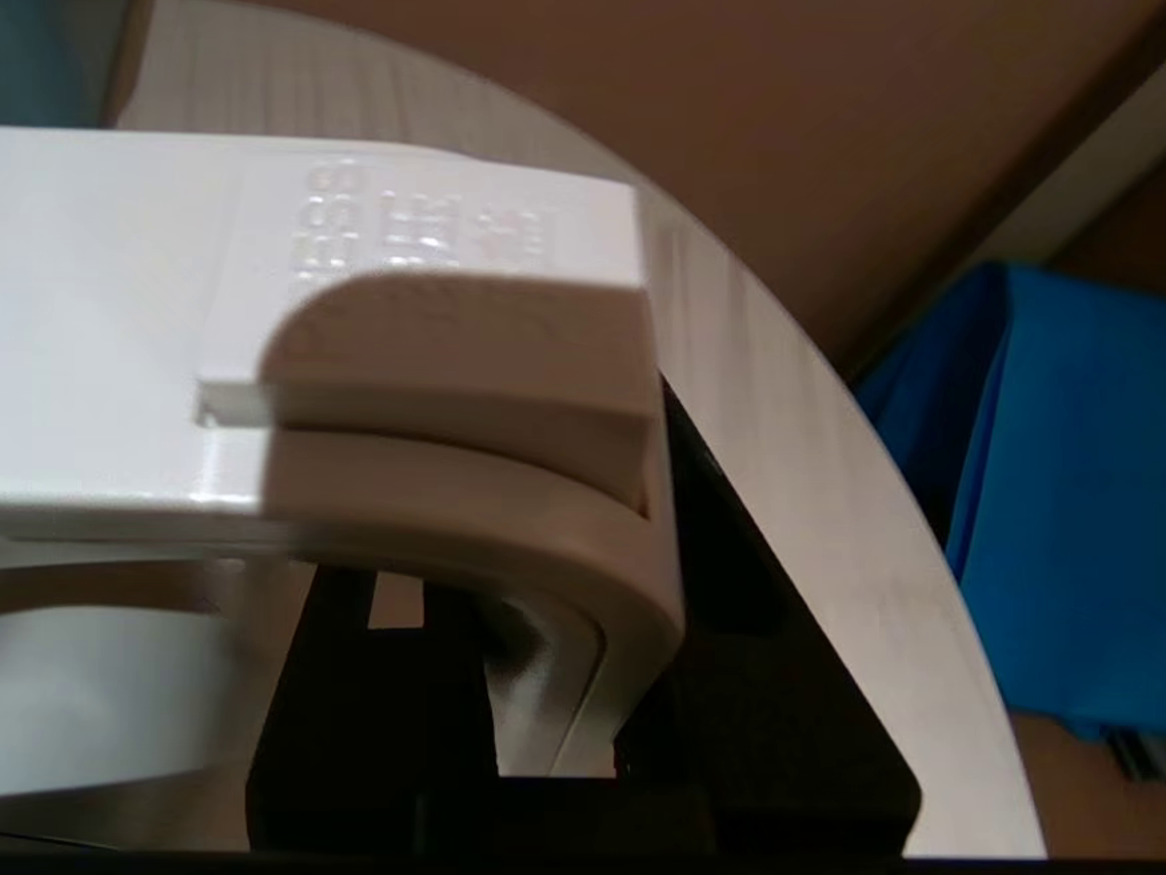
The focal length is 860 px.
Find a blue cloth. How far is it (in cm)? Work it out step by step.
Location: (1090, 410)
Edges: (1085, 284), (1085, 724)
Size in pixels = 724 - 284 = 440 px
Actual size: about 25.0 cm
Depth = focal length * actual size / size in pixels = 860 * 25.0 / 440 = 48.9 cm
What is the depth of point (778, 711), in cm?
7.3
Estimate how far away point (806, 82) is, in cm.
44.7
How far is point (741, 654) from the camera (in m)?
0.08
